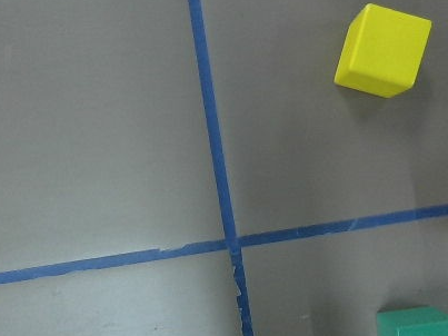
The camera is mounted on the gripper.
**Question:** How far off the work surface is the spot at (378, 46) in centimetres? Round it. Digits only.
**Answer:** 6

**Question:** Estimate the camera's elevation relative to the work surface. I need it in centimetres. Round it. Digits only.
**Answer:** 44

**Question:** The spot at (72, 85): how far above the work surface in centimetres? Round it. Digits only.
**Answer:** 0

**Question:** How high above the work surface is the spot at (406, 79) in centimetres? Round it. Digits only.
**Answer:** 5

